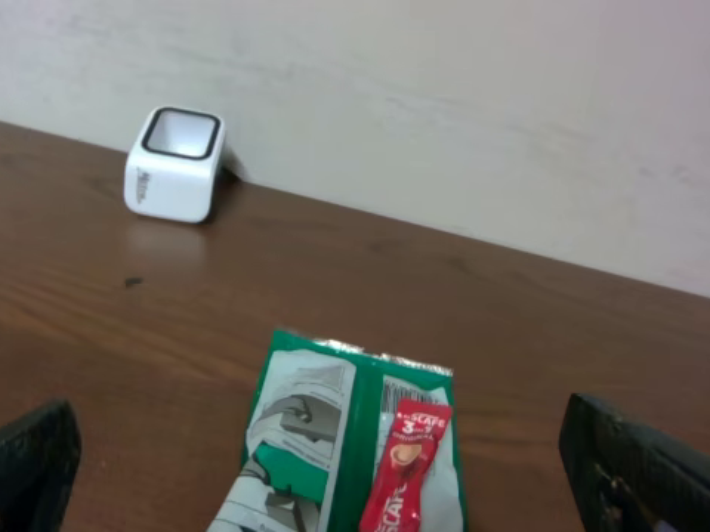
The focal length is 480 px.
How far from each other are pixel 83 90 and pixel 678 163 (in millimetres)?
715

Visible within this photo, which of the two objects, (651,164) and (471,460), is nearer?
(471,460)

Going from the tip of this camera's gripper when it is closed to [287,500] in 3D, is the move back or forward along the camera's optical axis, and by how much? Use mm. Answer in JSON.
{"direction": "forward", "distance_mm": 128}

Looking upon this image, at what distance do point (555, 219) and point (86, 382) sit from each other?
539mm

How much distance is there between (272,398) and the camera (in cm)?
29.0

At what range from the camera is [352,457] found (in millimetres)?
264

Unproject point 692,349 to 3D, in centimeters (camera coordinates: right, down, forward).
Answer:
(34.4, 8.6, 52.2)

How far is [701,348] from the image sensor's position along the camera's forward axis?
0.529m

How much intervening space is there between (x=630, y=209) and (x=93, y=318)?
1.924ft

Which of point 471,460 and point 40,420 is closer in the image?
point 40,420

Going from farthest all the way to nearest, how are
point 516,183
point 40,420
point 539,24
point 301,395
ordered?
1. point 516,183
2. point 539,24
3. point 301,395
4. point 40,420

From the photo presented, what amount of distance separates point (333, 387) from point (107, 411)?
0.140 meters

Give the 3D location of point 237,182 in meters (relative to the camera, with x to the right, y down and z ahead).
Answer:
(-0.154, -0.109, 0.613)

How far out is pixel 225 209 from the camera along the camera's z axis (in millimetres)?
539

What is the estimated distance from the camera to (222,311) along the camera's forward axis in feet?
1.263

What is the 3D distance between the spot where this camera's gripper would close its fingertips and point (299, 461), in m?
0.166

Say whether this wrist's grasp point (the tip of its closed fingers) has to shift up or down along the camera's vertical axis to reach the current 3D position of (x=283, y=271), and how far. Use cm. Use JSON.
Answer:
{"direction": "up", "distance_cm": 2.9}

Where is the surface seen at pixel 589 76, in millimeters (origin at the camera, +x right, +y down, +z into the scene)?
(246, -201, 528)

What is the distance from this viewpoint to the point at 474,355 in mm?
419

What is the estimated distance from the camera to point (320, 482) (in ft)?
0.788

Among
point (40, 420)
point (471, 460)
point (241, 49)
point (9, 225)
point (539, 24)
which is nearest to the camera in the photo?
point (40, 420)

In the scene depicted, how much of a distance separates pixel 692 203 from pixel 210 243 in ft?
1.793

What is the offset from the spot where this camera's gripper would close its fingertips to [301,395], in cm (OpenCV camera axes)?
(-2.4, 4.5, 19.8)

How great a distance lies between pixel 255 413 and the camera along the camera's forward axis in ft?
0.927

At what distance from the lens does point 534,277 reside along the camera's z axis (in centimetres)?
58.0

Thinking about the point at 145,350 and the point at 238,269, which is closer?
the point at 145,350

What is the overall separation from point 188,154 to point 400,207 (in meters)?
0.269
